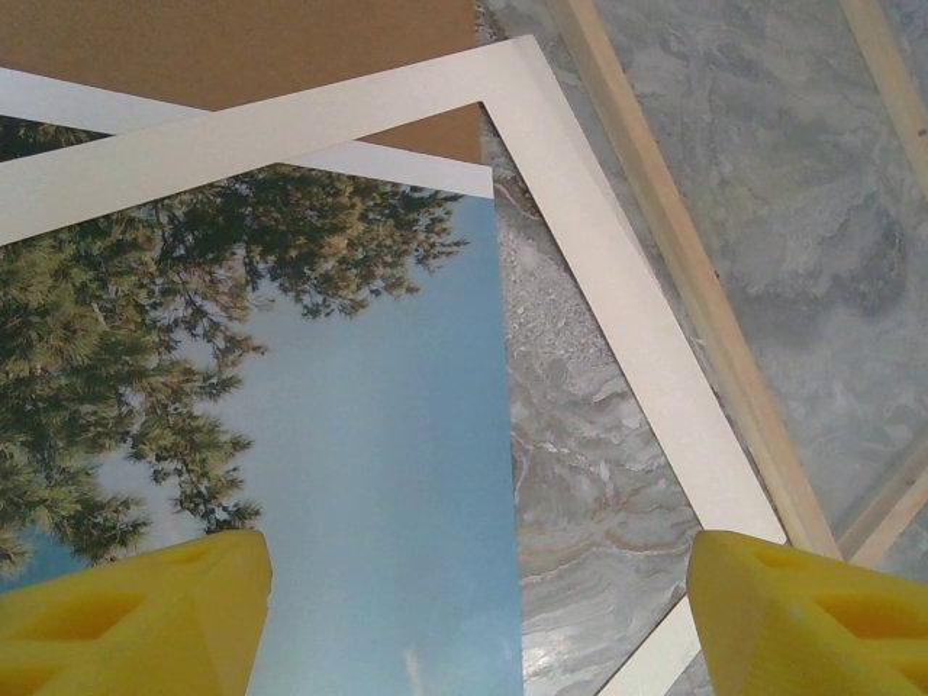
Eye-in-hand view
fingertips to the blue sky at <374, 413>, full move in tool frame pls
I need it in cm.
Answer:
left by 4.0 centimeters, down by 4.5 centimeters, forward by 11.7 centimeters
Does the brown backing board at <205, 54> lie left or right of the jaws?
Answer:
left
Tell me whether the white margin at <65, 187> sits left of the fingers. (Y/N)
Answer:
Y
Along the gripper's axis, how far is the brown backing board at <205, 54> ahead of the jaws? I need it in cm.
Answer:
17.2 centimeters
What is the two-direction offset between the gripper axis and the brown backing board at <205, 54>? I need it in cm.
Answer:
left by 10.5 centimeters, up by 8.0 centimeters
